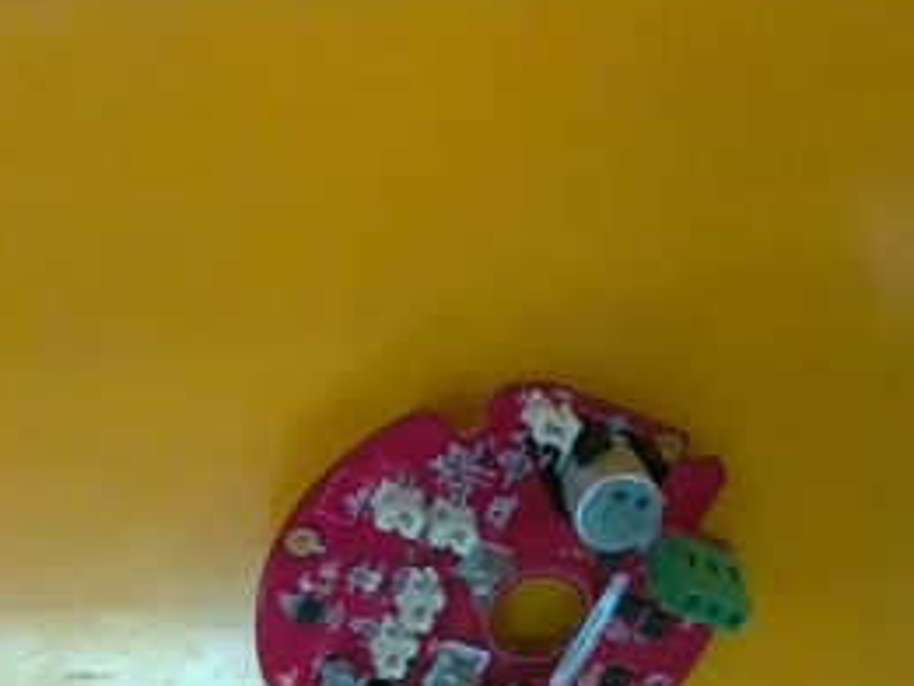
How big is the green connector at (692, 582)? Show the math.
Actual size ≈ 1.7 cm
Edges: (649, 582), (740, 582)
Apparent size = 740 - 649 = 91 px
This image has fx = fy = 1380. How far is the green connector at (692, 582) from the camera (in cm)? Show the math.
Depth = focal length × actual size / apparent size = 1380 × 1.7 / 91 = 25.8 cm
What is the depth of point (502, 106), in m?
0.241
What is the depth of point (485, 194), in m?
0.246
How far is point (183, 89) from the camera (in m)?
0.238
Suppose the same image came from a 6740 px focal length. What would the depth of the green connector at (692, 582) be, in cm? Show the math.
Depth = focal length × actual size / apparent size = 6740 × 1.7 / 91 = 125.9 cm
